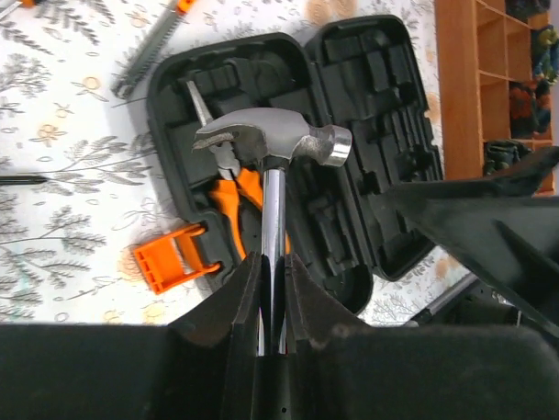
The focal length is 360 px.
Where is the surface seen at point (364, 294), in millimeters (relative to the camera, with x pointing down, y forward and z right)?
(81, 340, 82)

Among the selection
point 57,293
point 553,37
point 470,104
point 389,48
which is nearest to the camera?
point 57,293

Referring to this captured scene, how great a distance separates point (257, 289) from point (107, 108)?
0.614 feet

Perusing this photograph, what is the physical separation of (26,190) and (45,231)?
26 mm

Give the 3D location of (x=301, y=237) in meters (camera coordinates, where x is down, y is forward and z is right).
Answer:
(0.024, 0.314, 0.019)

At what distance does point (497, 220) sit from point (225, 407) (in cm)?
15.4

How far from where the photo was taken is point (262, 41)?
0.877 ft

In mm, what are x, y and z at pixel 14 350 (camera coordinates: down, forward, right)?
(13, 32, -24)

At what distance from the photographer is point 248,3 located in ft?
0.978

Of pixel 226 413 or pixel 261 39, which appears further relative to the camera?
pixel 261 39

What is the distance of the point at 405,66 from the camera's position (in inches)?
15.05

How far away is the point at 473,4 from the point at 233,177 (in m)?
0.381

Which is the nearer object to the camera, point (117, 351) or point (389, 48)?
point (117, 351)

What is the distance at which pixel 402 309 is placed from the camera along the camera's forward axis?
0.426 meters

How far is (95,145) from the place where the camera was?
9.13 inches

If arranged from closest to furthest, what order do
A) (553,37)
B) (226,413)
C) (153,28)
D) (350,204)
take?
(226,413)
(153,28)
(350,204)
(553,37)

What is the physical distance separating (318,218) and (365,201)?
0.065 metres

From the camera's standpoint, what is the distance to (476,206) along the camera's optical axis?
16.5 centimetres

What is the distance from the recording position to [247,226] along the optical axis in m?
0.275

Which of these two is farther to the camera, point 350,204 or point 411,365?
point 350,204

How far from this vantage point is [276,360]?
0.118 m

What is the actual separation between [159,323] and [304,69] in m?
0.229

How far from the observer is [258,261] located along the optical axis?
0.428 feet
